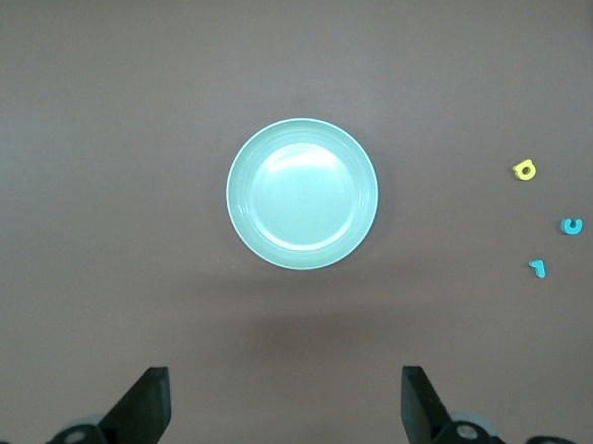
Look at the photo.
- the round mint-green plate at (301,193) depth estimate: 532 mm
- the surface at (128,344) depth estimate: 566 mm
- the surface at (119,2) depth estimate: 524 mm
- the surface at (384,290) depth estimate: 544 mm
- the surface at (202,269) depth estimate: 552 mm
